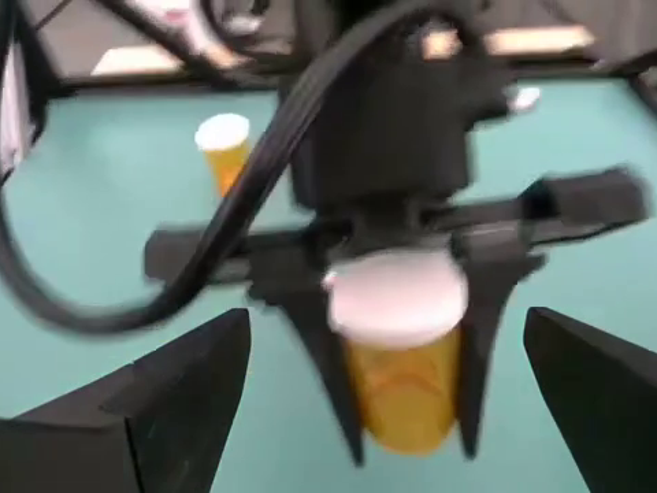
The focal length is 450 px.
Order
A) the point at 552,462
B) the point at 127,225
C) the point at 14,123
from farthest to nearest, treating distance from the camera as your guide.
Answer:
1. the point at 14,123
2. the point at 127,225
3. the point at 552,462

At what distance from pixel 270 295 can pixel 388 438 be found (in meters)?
0.07

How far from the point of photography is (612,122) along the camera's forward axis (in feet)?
1.61

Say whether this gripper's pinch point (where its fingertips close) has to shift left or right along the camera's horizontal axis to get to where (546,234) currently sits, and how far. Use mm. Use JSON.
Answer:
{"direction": "right", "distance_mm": 62}

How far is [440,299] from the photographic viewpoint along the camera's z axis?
129 mm

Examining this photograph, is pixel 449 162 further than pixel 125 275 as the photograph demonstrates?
No

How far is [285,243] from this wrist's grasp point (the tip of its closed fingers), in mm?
64

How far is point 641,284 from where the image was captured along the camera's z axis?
1.125ft

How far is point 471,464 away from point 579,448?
204mm

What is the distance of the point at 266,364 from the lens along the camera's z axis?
1.036ft

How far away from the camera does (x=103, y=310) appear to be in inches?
14.04

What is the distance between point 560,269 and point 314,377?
0.22m

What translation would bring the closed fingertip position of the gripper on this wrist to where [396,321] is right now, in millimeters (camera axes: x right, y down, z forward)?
(5, 2, 18)

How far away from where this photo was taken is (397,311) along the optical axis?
128 millimetres

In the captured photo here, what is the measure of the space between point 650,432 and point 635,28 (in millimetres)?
3424

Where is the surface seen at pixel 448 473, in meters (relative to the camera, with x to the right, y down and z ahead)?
(0.071, 0.135, 0.260)

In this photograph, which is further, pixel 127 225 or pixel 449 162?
pixel 127 225

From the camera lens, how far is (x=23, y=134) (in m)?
0.51

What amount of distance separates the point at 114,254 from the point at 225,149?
0.443 ft

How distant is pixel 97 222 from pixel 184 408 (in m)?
0.41

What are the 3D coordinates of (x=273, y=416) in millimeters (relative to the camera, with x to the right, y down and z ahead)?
(-36, 111, 290)

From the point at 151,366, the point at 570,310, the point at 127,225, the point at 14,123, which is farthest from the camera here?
the point at 14,123

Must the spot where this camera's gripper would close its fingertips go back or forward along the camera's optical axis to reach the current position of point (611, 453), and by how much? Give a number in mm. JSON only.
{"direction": "back", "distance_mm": 33}

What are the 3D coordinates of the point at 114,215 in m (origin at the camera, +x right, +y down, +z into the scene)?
(-0.206, -0.030, 0.433)

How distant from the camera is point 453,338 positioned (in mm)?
147

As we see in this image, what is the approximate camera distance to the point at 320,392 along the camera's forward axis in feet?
0.98
